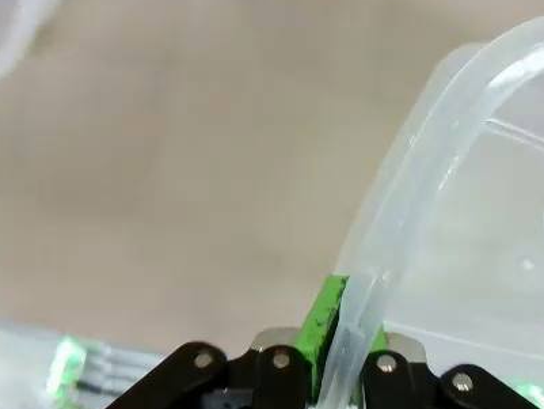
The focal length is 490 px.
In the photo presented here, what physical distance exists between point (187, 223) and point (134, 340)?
0.133 metres

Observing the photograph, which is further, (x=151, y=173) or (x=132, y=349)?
(x=132, y=349)

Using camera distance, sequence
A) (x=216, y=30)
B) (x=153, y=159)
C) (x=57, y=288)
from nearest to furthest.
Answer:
1. (x=216, y=30)
2. (x=153, y=159)
3. (x=57, y=288)

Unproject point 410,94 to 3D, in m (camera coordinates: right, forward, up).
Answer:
(0.097, 0.333, 0.078)

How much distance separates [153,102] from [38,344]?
373mm

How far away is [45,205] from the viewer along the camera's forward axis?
0.358 meters

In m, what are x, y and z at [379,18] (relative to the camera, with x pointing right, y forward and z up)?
(0.070, 0.308, 0.124)

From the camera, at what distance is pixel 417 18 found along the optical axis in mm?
308

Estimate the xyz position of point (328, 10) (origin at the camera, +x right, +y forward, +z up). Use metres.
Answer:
(0.036, 0.304, 0.127)

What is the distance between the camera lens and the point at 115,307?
40.4cm

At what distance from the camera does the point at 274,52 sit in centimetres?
31.6

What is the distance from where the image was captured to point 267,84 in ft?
1.068

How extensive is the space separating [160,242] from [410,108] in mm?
213

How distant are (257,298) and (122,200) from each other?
13.6 centimetres

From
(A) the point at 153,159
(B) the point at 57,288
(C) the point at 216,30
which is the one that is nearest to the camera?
(C) the point at 216,30

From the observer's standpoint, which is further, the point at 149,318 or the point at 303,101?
the point at 149,318

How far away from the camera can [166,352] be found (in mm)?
430

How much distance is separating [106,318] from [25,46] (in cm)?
23.4

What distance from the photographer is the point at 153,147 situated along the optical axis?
13.45 inches

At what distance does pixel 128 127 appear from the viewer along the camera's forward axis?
334mm

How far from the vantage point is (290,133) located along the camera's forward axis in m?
0.342

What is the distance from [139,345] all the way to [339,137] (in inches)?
10.08
